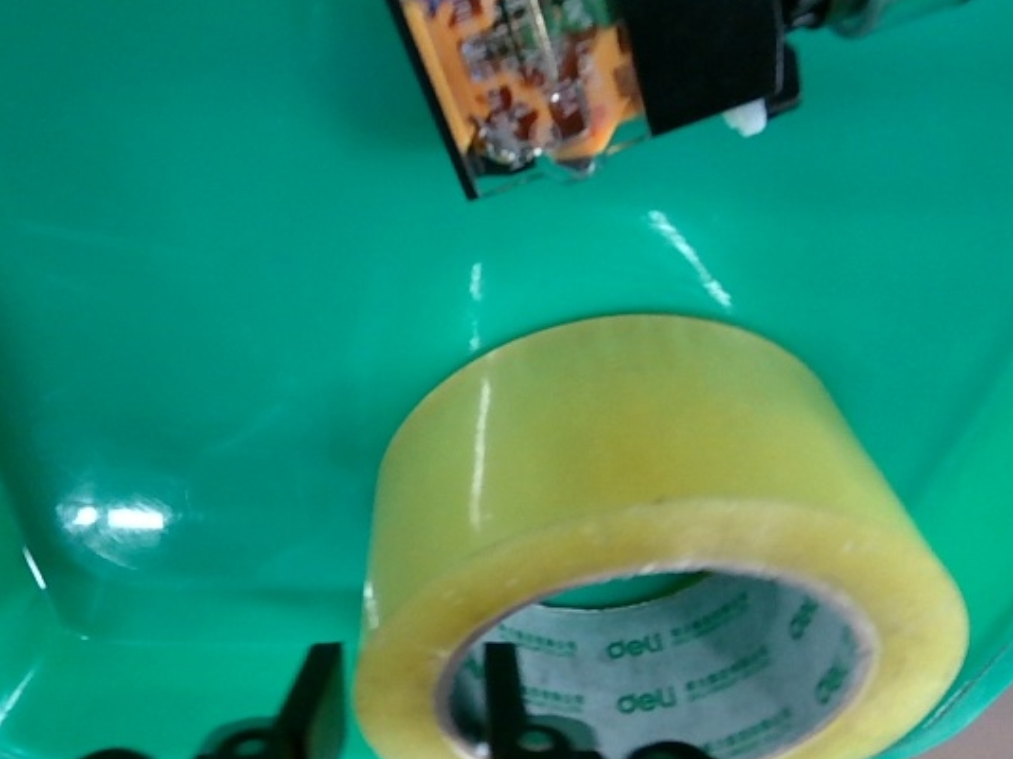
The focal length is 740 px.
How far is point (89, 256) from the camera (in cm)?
12.8
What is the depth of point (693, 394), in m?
0.12
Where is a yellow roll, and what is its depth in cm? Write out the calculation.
Position in the image: (608, 447)
Endpoints: (370, 567), (926, 547)
Span in pixels = √((926 − 370)² + (567 − 547)²) = 556 px
Actual span ≈ 9.3 cm
Depth = focal length × actual span / span in pixels = 740 × 9.3 / 556 = 12.4 cm
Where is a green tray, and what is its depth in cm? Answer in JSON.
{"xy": [171, 256], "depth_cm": 12.9}
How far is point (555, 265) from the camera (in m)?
0.13
